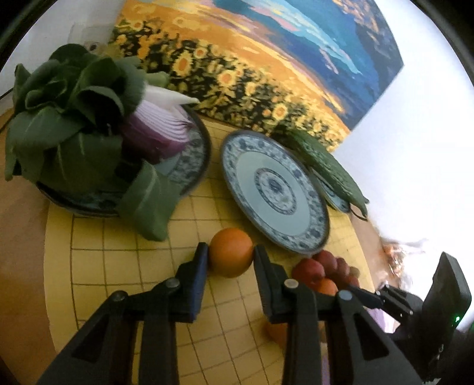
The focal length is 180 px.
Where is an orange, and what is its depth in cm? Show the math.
Position in the image: (231, 248)
Edge pixels: (209, 252), (252, 252)
Apparent size = 252 − 209 = 43 px
Physical size ≈ 2.8 cm
Distance from the camera = focal length × physical size / apparent size = 180 × 2.8 / 43 = 11.7 cm
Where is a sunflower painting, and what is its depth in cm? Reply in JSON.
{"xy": [262, 64], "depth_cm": 19.2}
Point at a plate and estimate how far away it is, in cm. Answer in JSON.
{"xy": [272, 187], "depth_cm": 21.5}
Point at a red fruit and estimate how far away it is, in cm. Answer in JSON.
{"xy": [323, 257], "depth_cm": 16.8}
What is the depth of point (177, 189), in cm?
11.5
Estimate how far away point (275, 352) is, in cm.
10.9
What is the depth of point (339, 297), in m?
0.062
